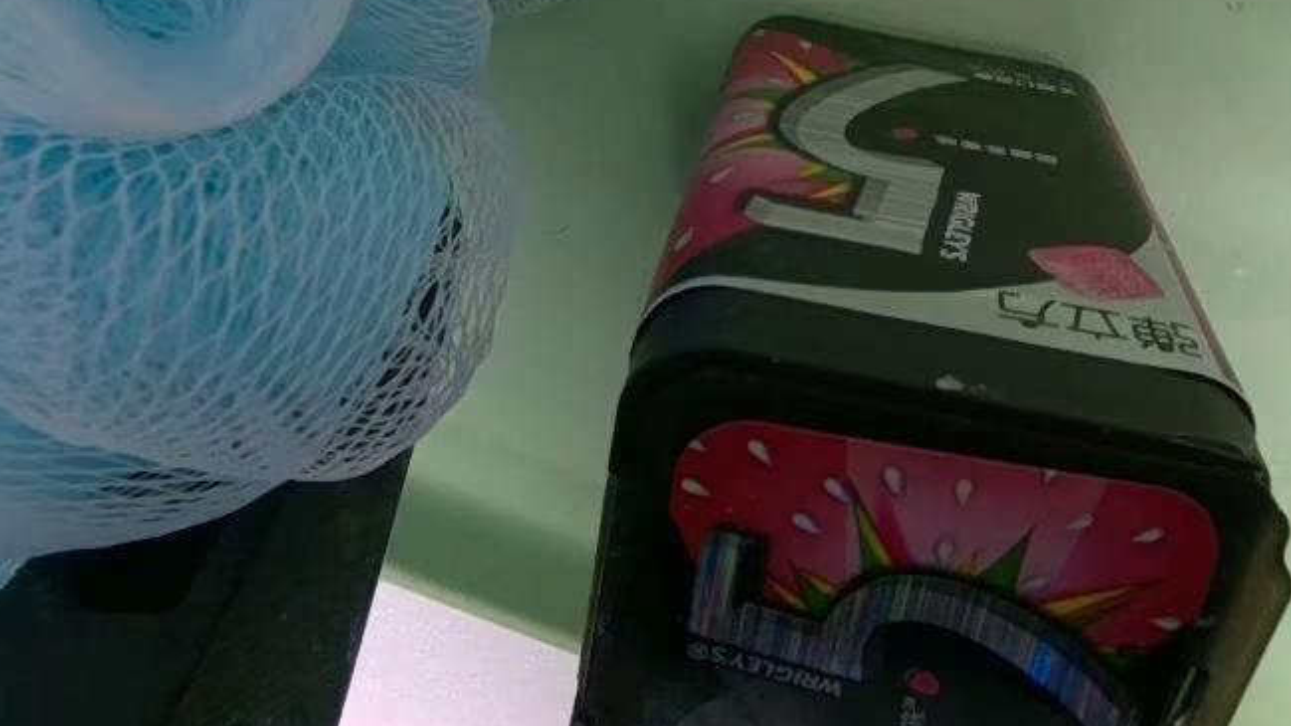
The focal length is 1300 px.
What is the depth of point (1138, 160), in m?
0.155
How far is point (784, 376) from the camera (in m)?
0.077
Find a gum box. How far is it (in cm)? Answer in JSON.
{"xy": [925, 452], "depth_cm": 7.8}
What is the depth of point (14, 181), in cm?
6.5
